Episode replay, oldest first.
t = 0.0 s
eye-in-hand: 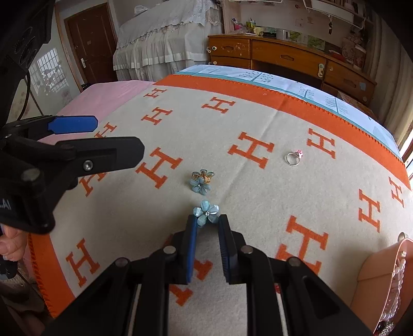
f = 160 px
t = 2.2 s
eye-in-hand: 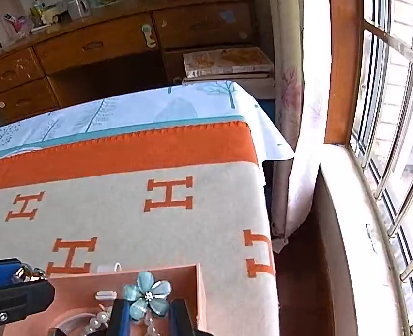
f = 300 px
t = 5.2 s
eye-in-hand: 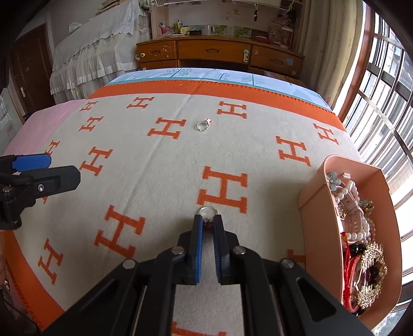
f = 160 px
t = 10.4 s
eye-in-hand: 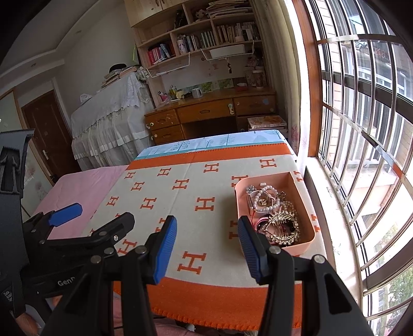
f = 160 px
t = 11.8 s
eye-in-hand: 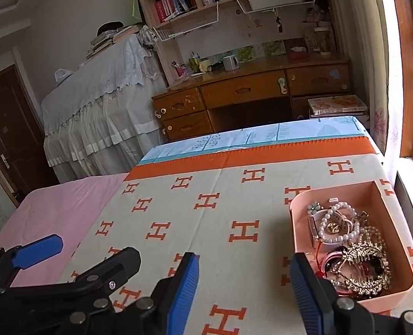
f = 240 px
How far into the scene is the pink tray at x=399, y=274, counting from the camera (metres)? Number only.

0.174

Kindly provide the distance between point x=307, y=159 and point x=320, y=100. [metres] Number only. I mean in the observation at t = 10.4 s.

0.431

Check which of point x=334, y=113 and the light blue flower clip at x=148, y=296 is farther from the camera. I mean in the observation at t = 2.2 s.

point x=334, y=113

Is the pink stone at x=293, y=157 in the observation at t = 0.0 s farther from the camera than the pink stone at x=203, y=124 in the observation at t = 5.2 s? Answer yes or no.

no

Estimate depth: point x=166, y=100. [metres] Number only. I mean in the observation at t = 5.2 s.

0.257

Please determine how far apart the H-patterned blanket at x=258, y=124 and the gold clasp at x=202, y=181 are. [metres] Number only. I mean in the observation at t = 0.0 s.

0.124

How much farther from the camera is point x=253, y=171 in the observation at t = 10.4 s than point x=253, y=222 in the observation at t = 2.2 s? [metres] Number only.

0.189

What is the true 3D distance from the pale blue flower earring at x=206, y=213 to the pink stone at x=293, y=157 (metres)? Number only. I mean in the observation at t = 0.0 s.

0.119

